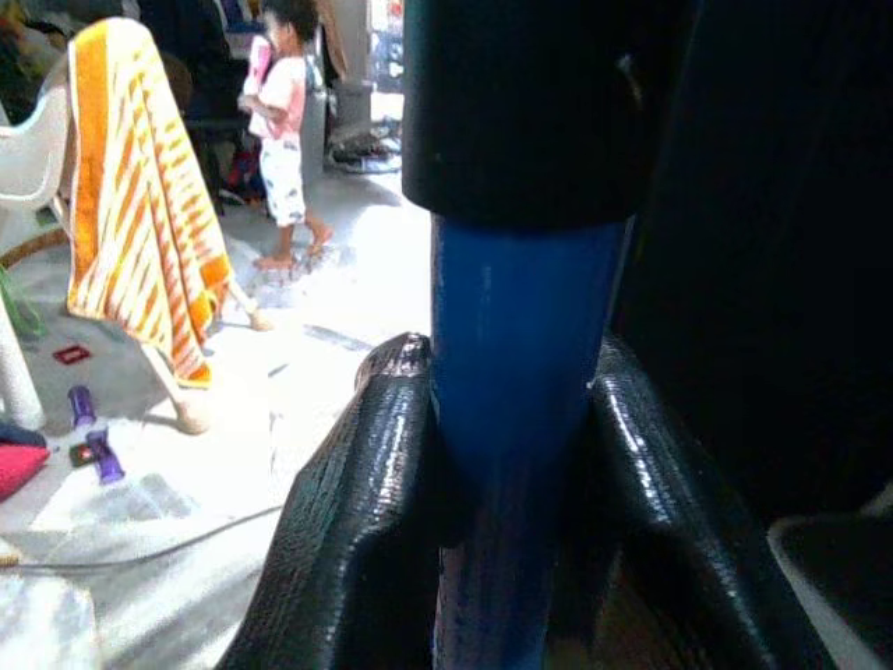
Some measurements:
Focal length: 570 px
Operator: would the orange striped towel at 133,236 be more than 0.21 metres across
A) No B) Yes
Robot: B) Yes
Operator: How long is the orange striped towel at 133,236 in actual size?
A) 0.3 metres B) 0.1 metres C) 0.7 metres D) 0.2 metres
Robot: C) 0.7 metres
